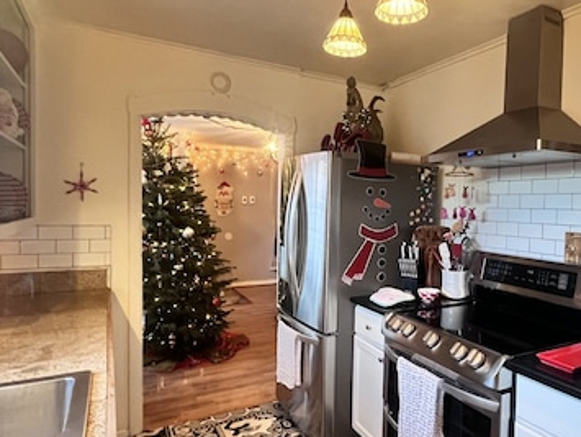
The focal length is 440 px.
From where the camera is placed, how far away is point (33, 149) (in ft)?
8.88

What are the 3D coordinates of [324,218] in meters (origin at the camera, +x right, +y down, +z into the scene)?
(0.22, 0.00, 2.50)

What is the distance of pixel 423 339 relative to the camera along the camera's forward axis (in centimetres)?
179

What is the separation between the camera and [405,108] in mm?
3224

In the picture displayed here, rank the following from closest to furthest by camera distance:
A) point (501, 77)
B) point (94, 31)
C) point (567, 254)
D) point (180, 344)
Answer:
point (567, 254)
point (501, 77)
point (94, 31)
point (180, 344)

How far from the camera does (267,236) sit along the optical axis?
777cm

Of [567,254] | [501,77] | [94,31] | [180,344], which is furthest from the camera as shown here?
[180,344]

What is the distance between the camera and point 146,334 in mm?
4180

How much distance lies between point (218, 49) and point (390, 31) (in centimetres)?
113

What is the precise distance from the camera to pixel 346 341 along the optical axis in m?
2.51

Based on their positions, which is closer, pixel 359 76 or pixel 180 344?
pixel 359 76

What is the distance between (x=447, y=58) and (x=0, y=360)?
269 centimetres

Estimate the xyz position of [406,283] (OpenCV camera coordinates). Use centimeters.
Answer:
(73, 40, 261)

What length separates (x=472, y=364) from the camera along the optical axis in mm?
1503

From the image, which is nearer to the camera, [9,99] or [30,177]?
[9,99]

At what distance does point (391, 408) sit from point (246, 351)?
8.30 ft

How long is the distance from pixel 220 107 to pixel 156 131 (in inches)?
63.9

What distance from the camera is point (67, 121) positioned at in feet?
9.09

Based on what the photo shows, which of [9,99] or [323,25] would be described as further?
[323,25]

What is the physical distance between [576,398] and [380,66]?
2.46 metres

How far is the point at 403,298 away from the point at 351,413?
2.61ft

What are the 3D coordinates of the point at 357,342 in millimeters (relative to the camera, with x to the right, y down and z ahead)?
(403, 708, 2467)

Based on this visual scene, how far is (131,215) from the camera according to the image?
2.88m
